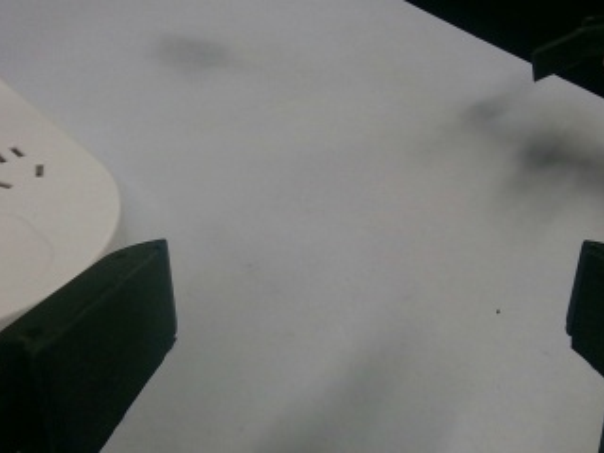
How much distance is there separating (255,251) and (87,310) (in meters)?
0.13

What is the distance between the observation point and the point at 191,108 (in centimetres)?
27.0

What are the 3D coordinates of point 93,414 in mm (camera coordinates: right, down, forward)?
(-32, 29, 65)

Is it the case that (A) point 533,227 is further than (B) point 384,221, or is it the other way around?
(A) point 533,227

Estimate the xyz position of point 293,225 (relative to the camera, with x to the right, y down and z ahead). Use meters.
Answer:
(-0.004, 0.000, 0.216)

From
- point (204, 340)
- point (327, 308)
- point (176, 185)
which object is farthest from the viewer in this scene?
point (176, 185)

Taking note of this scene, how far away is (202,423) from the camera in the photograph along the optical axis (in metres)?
0.14

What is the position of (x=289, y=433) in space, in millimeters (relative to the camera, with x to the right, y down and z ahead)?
(-4, 73, 144)

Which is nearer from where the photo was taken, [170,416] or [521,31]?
[170,416]

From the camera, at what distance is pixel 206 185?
0.730 feet

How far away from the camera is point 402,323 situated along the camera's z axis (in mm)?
187

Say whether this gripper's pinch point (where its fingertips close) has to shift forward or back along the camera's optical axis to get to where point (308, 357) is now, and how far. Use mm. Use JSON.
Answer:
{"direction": "forward", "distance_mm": 54}

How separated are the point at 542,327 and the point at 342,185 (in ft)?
0.44

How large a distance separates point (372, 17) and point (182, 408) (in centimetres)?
48.0

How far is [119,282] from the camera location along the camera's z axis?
0.235 feet

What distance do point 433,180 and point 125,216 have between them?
0.19 meters

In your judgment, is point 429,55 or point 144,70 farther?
point 429,55

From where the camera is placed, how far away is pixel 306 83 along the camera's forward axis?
0.33m

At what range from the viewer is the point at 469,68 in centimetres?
44.3

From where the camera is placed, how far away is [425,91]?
14.71 inches

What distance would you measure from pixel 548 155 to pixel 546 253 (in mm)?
137

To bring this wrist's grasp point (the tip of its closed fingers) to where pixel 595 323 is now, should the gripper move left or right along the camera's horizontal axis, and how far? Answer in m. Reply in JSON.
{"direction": "right", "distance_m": 0.038}

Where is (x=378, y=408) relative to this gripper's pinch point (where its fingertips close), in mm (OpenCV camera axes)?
(11, 64, 45)

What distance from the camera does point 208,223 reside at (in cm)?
20.4

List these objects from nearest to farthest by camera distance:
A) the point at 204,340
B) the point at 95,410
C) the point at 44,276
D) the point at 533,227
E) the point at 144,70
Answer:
the point at 95,410, the point at 44,276, the point at 204,340, the point at 533,227, the point at 144,70

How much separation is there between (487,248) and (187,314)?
17.3 cm

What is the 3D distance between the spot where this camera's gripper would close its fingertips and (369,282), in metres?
0.09
